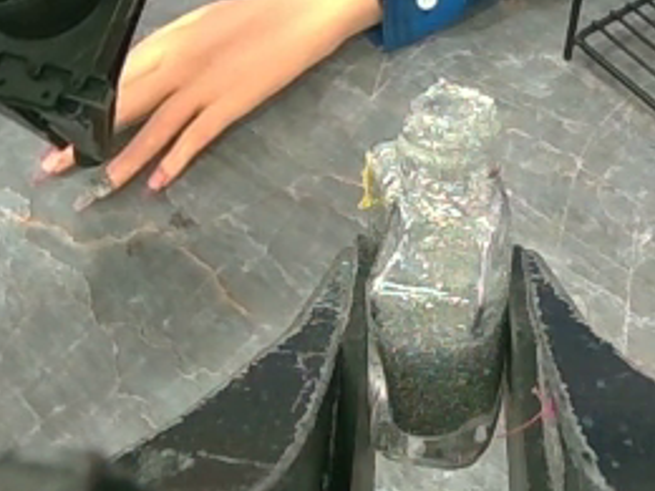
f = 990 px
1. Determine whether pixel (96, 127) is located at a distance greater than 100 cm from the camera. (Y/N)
N
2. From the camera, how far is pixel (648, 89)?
approx. 56.1 cm
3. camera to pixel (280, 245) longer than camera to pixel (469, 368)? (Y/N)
Y
